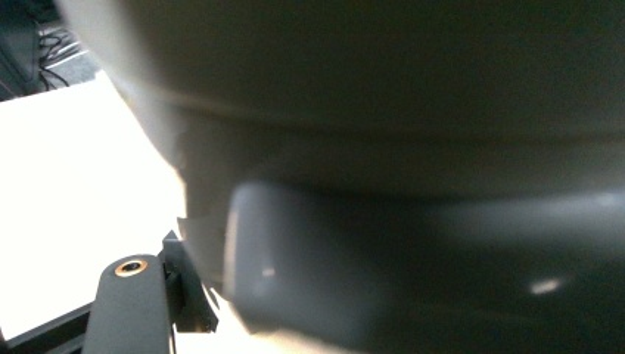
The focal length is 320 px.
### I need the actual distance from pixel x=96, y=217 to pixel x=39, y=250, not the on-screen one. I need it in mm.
49 mm.

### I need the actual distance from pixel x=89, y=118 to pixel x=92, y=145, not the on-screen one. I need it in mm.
50 mm.

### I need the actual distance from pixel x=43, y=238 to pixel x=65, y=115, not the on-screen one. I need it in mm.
176 mm.

